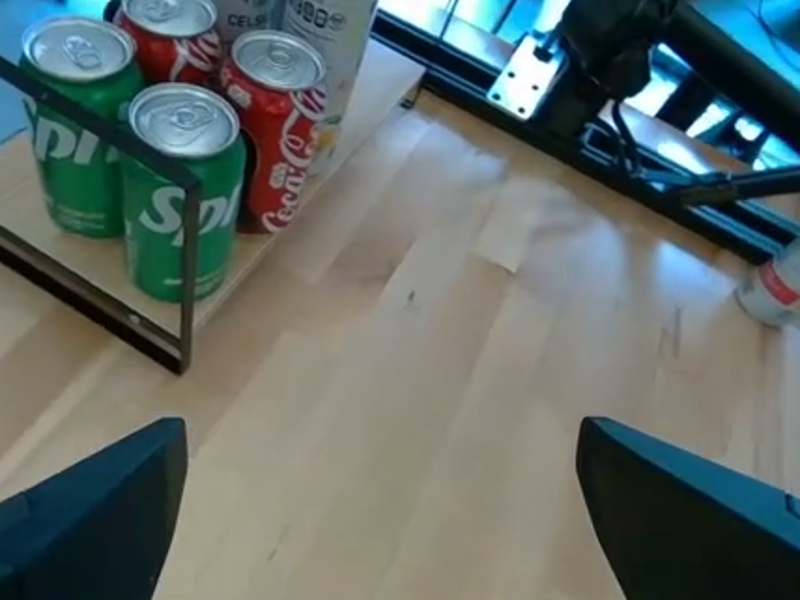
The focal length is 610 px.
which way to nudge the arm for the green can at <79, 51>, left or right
Left.

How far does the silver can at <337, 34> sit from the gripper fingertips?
33.0 cm.

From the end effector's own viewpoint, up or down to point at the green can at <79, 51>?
Up.

